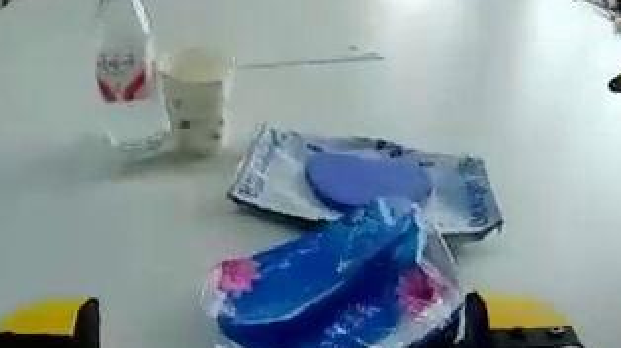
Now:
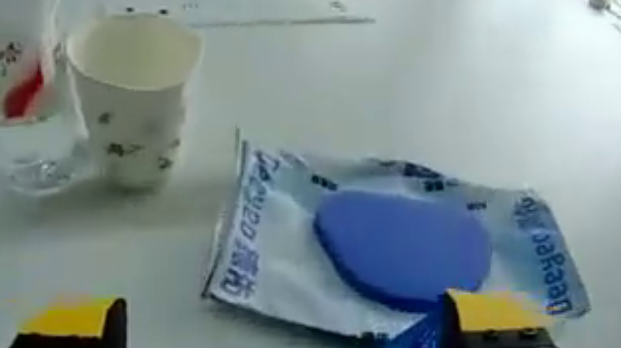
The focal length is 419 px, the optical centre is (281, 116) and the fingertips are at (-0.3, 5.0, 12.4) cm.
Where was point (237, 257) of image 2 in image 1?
[250, 180]
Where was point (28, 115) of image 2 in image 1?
[136, 99]
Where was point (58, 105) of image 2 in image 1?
[152, 96]
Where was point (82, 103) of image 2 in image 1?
[165, 97]
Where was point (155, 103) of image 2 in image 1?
[205, 92]
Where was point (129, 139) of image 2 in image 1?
[192, 116]
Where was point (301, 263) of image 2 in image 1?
[292, 188]
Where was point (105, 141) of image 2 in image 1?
[179, 119]
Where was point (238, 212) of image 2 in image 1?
[253, 157]
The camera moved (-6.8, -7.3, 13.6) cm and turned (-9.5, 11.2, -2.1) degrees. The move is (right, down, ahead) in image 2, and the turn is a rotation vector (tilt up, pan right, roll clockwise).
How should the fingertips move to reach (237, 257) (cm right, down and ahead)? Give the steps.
Match in image 1: (250, 180)
Lens distortion: small
With the camera's turn undone = (250, 180) rotated by (9.5, -11.2, 2.1) degrees = (165, 108)
Shift in y = 108 - 257 = -149 px
Pixels from centre = 108 - 116 = -8 px
Depth = (focal length * move down - pixels from centre * move ahead) / shift = (419 * (-7.3) - (-8) * 13.6) / (-149) = (-3058.7 - (-108.8)) / (-149) = -2949.9 / (-149) = 19.8 cm
Right of the camera: about -2.2 cm
Down from the camera: about 7.0 cm
Offset = (right, down, depth) - fingertips = (-2.2, 7.0, 19.8) - (-0.3, 5.0, 12.4) = (-1.9, 2.0, 7.4) cm
Between the fingers? no
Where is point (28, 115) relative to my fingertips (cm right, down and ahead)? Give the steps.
Match in image 1: (136, 99)
Lens distortion: large, but it has little effect on this depth
With the camera's turn undone = (136, 99) rotated by (9.5, -11.2, 2.1) degrees = (34, 15)
Shift in y = 15 - 115 = -100 px
Pixels from centre = 15 - 116 = -101 px
Depth = (focal length * move down - pixels from centre * move ahead) / shift = (419 * (-7.3) - (-101) * 13.6) / (-100) = (-3058.7 - (-1373.6)) / (-100) = -1685.1 / (-100) = 16.9 cm
Right of the camera: about -11.8 cm
Down from the camera: about 0.0 cm
Offset = (right, down, depth) - fingertips = (-11.8, 0.0, 16.9) - (-0.3, 5.0, 12.4) = (-11.5, -5.0, 4.5) cm
Between the fingers? no
